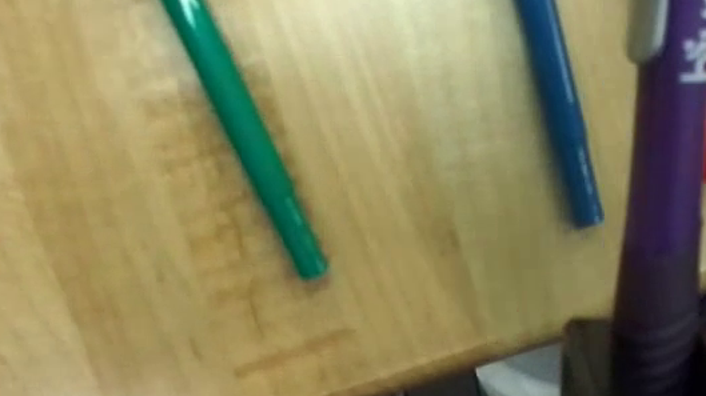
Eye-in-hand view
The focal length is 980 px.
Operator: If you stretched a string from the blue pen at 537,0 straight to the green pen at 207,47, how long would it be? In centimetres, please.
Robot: Close to 6.5 centimetres.
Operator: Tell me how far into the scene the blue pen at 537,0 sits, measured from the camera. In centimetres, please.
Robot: I'd estimate 19.7 centimetres.
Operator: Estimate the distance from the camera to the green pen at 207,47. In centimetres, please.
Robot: Approximately 19.5 centimetres.
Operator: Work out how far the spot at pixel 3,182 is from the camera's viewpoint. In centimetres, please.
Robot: Roughly 20.2 centimetres from the viewpoint.
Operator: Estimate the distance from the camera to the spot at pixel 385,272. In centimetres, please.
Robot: I'd estimate 20.6 centimetres.
